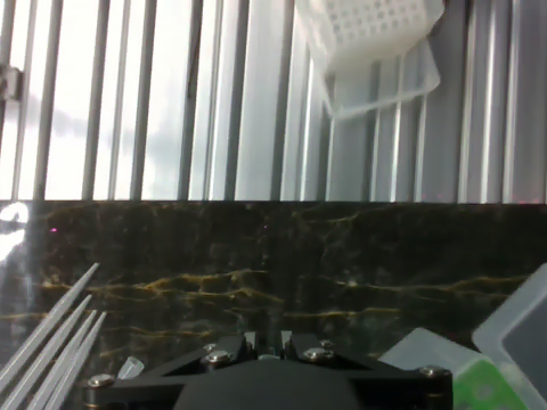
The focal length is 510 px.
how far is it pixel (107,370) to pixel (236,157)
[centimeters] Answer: 20.7 cm.
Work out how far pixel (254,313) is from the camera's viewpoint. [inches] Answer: 17.2 in.
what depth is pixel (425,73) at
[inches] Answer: 17.8 in.
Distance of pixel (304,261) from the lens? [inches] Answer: 17.4 in.
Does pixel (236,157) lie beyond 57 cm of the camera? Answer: No.
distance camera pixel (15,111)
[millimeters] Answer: 439 mm.
